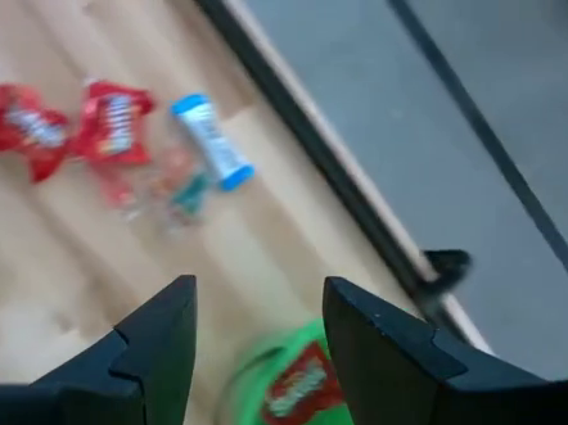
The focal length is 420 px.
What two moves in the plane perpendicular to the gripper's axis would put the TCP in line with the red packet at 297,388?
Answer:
Move the gripper 1.9 in to the right and 8.5 in down.
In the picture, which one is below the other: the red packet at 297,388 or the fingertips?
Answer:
The red packet at 297,388 appears below the fingertips in the picture.
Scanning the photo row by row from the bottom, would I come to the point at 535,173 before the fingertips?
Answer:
No.
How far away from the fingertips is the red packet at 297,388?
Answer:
I estimate 12.1 in.
